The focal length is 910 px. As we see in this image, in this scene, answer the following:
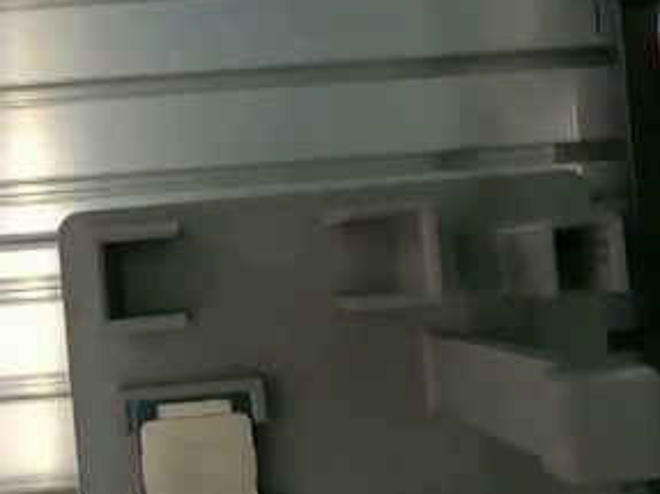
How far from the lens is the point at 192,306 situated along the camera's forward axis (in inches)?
14.19

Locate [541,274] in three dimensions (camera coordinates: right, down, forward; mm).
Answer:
(77, 10, 353)

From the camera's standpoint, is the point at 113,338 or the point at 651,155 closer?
the point at 113,338

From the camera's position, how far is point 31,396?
355mm

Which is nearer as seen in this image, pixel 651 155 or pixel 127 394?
pixel 127 394

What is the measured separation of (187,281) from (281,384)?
0.184 ft

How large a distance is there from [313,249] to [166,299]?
6.2 cm

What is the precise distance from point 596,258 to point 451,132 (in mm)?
77

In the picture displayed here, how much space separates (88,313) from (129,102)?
8.7cm

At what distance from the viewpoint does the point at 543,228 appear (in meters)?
0.349

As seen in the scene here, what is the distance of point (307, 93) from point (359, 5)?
0.141ft

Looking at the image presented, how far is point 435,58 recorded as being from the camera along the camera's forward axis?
38.8 centimetres

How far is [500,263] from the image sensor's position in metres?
0.383

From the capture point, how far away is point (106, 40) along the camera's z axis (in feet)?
1.186

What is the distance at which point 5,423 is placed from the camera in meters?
0.352

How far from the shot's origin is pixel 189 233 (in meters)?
0.360

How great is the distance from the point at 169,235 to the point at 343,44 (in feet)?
0.381

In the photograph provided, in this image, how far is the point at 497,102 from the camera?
39.1 cm

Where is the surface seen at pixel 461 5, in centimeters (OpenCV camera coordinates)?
(5.3, -10.1, 38.9)

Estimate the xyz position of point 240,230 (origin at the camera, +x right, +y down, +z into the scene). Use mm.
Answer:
(-36, -6, 364)
